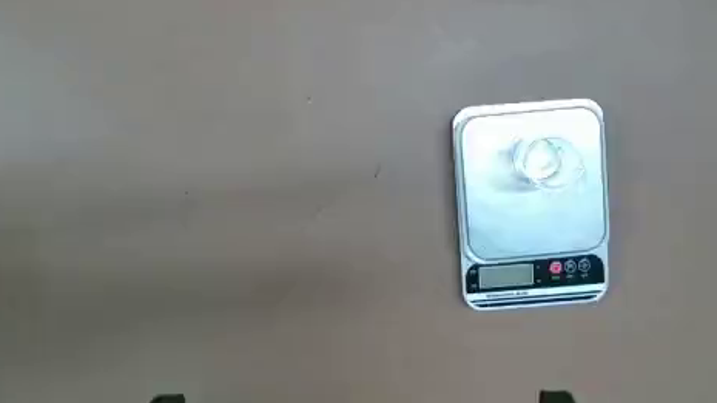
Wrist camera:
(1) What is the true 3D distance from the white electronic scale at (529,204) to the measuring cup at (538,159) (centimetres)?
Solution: 4.4 cm
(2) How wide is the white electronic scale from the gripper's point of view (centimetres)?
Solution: 14.7 cm
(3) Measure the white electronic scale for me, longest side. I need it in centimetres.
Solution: 20.6 cm
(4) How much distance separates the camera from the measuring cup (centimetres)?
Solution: 56.7 cm
